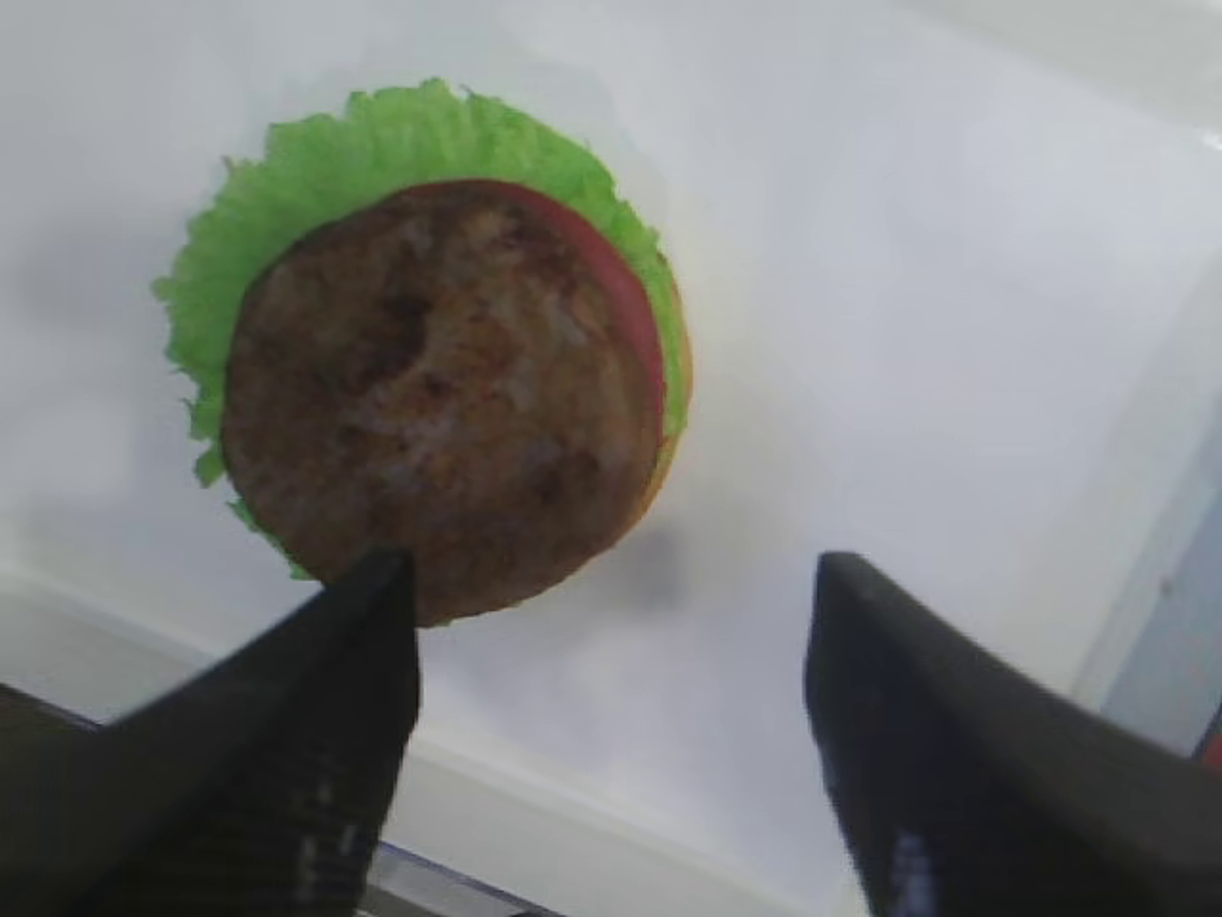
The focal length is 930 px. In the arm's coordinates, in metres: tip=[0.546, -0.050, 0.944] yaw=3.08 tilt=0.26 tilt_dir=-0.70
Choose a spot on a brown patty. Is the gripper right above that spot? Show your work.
Brown patty: pixel (440, 396)
Where the gripper would land: (704, 440)
Offset right in the picture ≈ -0.049 m
Offset up in the picture ≈ 0.016 m
Picture right, in the arm's axes = (cos(yaw), sin(yaw)) = (cos(3.08), sin(3.08)) = (-0.998, 0.062)
Picture up, in the arm's axes = (-sin(yaw), cos(yaw)) = (-0.062, -0.998)
Move = offset right * picture right + offset up * picture up = -0.049 * (-0.998, 0.062) + 0.016 * (-0.062, -0.998) = (0.048, -0.019) m
Goal = tip + move = (0.546, -0.050) + (0.048, -0.019) = (0.594, -0.069) m
Length of the move = sqrt(0.048^2 + (-0.019)^2) = 0.052 m
Lined up (within 0.02 m)? 0.052 >= 0.02, so no
